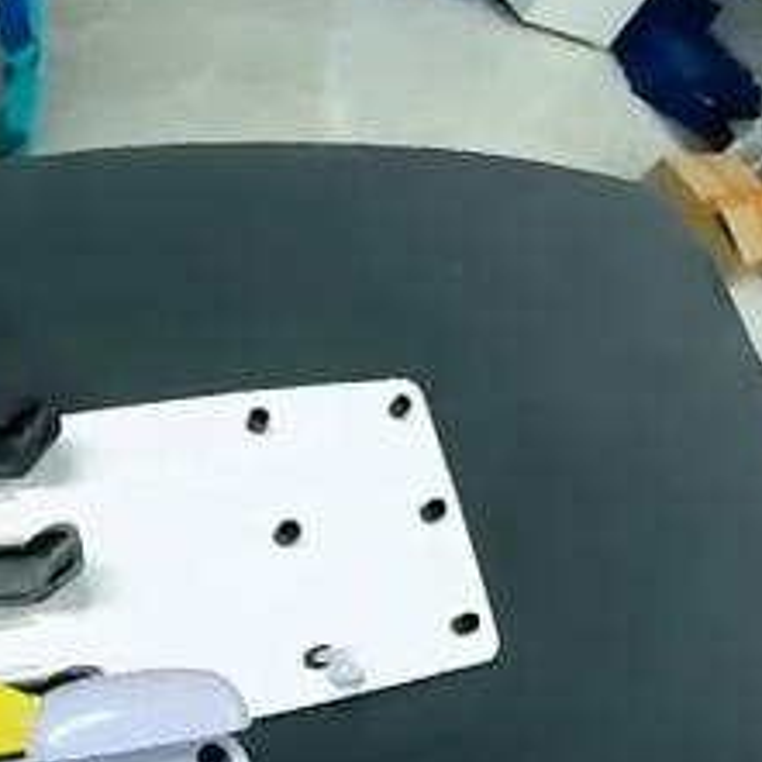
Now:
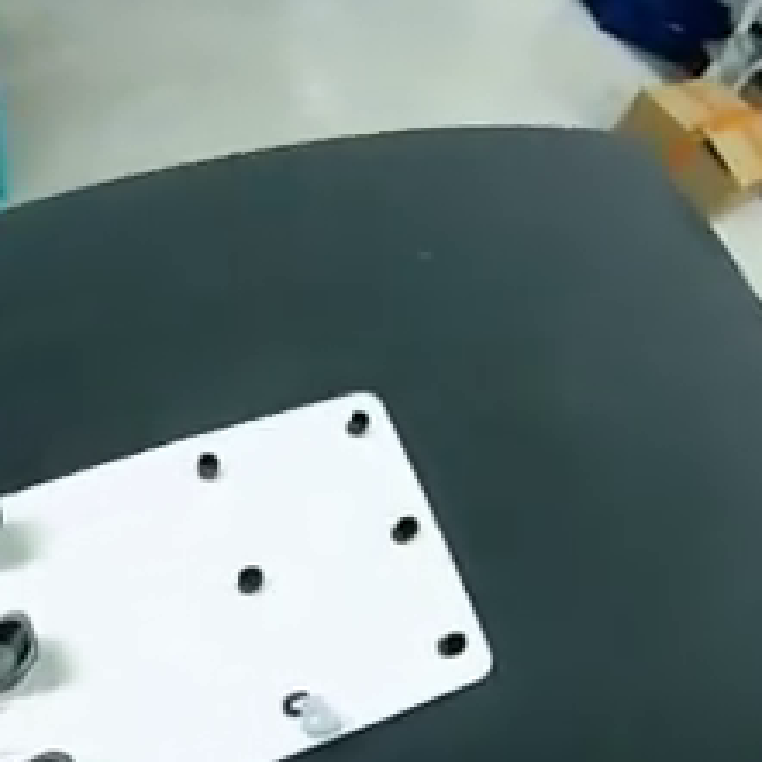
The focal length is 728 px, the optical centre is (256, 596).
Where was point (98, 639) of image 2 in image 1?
[136, 566]
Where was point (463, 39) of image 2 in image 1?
[498, 79]
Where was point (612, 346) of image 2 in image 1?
[629, 379]
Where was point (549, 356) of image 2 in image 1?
[574, 378]
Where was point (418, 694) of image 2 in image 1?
[431, 665]
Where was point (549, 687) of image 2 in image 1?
[549, 680]
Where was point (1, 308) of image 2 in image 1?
[68, 240]
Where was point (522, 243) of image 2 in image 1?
[559, 271]
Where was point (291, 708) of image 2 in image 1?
[313, 660]
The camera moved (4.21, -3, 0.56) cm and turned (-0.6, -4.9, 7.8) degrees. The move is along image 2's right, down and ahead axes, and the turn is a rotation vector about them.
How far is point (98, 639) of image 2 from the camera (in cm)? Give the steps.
Match in image 1: (136, 566)
Lens distortion: small
Without the rotation = (136, 566) rotated by (0.6, 4.9, -7.8) degrees = (196, 571)
Disparity in x = 196 - 98 = 98 px
Pixels from centre = 196 - 256 = -60 px
Depth = (focal length * move right - pixels from centre * move ahead) / disparity = (728 * 4.21 - (-60) * 0.56) / 98 = (3064.88 - (-33.6)) / 98 = 3098.48 / 98 = 31.6 cm
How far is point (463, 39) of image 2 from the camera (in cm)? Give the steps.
Match in image 1: (498, 79)
Lens distortion: too large to triangulate
Depth by eye ~ 167.0 cm
